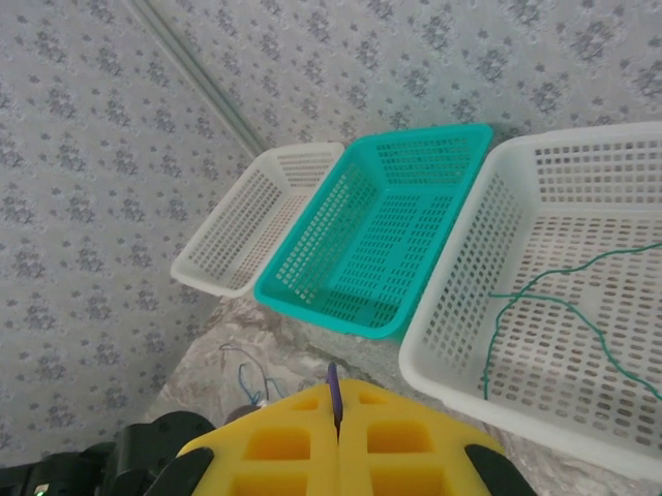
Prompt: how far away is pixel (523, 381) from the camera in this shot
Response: 42.3 centimetres from the camera.

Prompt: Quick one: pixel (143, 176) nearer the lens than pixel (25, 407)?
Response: No

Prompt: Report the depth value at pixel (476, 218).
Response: That's 48.6 centimetres.

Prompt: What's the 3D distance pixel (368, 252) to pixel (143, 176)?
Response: Around 44.7 centimetres.

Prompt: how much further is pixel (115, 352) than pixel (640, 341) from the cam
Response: The gap is 34.0 centimetres.

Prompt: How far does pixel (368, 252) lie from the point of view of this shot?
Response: 67.3 centimetres or so.

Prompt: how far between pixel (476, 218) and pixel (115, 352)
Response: Around 66.2 centimetres, point to point.

